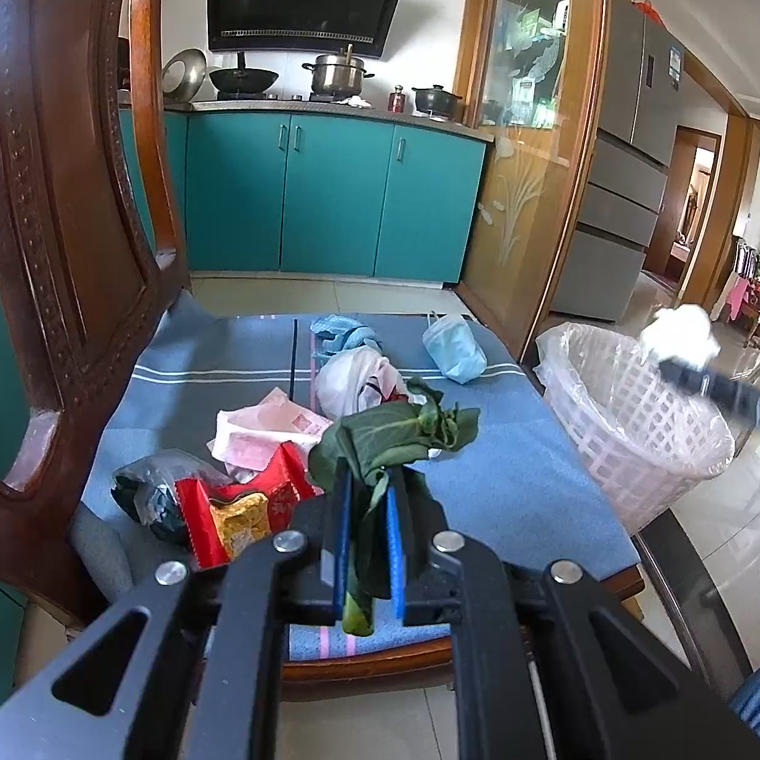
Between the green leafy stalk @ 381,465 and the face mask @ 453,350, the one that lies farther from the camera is the face mask.
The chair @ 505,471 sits 29.8 centimetres from the camera.
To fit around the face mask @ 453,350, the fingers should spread 5.0 centimetres.
